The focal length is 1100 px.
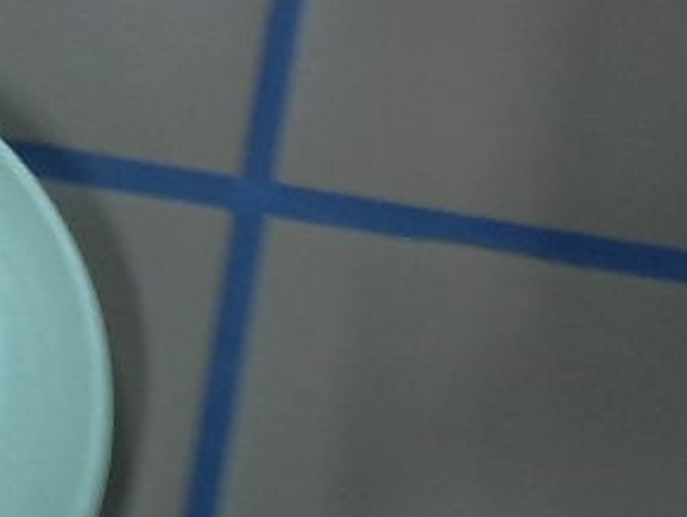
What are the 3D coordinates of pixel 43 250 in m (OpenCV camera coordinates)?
(-0.078, -0.002, 0.286)

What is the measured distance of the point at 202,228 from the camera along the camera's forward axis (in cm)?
30.2

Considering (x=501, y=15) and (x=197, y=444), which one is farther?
(x=501, y=15)

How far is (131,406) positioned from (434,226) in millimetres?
98

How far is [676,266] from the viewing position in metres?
0.316

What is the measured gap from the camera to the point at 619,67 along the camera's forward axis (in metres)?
0.323

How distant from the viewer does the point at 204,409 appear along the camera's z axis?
295mm

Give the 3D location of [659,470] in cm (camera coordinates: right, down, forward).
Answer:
(9.0, 6.0, 30.7)

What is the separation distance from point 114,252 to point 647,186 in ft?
0.501

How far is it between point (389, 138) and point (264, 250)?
48 mm

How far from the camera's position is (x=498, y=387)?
0.306m

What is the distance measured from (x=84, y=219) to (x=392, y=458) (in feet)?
0.350

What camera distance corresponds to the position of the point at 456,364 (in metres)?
0.305

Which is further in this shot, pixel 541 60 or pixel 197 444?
pixel 541 60

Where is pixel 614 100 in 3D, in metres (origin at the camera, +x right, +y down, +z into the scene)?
(0.079, -0.045, 0.321)

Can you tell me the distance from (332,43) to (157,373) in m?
0.105

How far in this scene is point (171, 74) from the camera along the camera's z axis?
12.11 inches

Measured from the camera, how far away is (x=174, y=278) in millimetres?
299

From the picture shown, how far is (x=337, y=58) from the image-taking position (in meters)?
0.314

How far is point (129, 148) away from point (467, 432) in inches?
4.81
